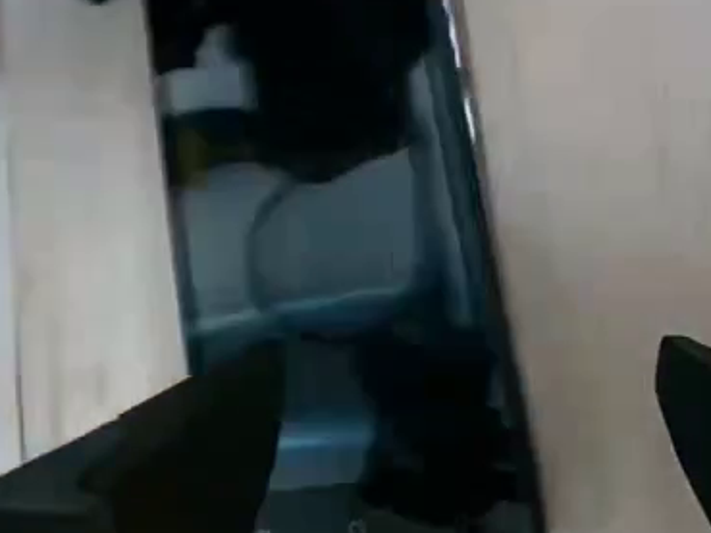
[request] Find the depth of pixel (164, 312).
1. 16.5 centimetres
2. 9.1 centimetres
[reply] 1. 16.5 centimetres
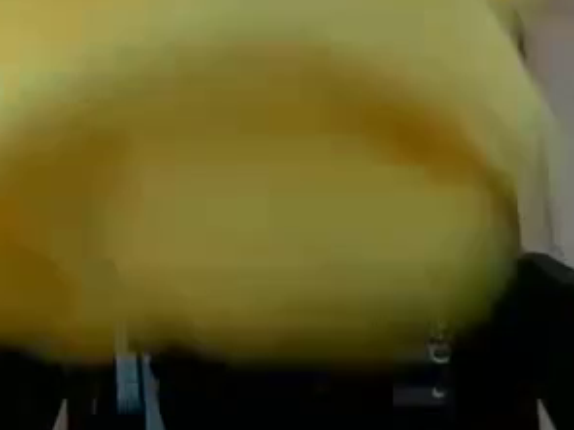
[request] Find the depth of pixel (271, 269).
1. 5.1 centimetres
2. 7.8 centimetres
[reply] 2. 7.8 centimetres
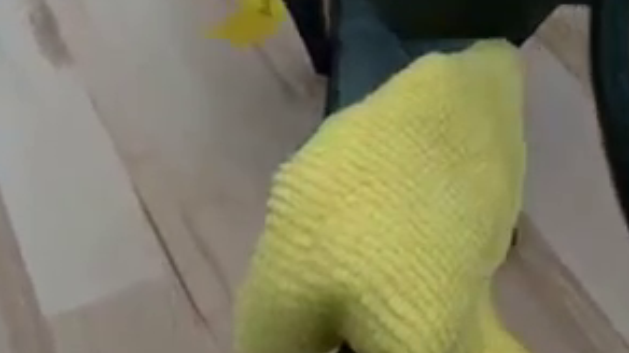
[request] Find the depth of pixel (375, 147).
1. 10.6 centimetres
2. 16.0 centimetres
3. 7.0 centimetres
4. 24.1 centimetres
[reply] 1. 10.6 centimetres
